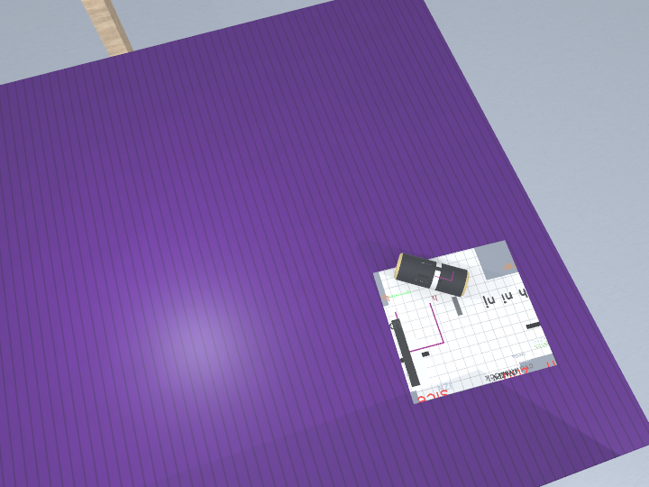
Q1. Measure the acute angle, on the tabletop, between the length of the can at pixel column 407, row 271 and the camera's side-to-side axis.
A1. 16 degrees

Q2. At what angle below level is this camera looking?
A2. 67 degrees

